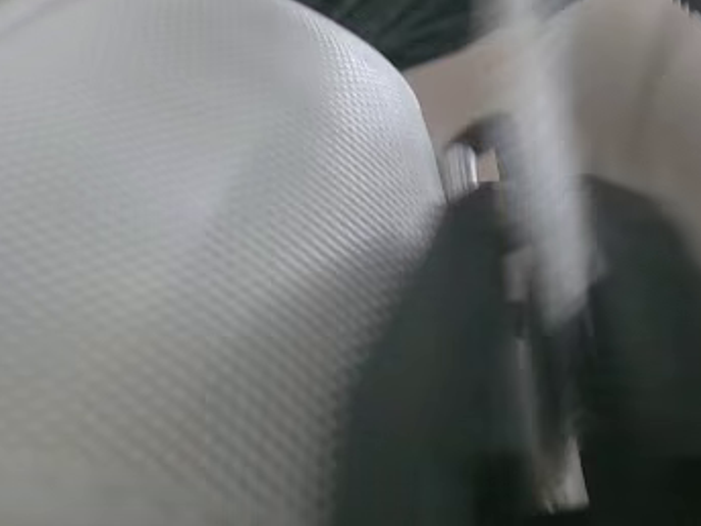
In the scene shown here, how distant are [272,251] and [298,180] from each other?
0.013 metres

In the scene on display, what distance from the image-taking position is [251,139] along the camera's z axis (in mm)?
96

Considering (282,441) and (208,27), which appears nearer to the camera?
(282,441)

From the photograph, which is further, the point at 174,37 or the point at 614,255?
the point at 174,37

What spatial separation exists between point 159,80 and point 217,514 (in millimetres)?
51

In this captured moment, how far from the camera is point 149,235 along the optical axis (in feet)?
0.262

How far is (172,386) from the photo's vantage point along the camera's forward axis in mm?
72

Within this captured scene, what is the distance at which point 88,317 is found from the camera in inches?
2.91

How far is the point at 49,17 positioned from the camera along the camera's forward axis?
0.096 m

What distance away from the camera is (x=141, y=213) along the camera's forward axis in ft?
0.268

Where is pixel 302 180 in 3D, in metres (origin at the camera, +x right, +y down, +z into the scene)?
(-0.005, -0.010, 0.095)

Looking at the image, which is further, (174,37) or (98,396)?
(174,37)

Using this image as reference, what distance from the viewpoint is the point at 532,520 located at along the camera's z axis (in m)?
0.065

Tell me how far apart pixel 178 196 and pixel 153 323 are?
1.6cm

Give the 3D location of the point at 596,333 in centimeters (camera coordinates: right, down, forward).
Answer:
(2.0, 0.6, 6.6)

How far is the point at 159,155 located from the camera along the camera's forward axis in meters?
0.088

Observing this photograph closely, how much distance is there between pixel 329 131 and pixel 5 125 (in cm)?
3.7

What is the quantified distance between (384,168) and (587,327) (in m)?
0.045

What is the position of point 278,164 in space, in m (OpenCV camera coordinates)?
(-0.008, -0.012, 0.095)

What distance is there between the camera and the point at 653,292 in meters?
0.066

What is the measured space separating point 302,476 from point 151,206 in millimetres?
30
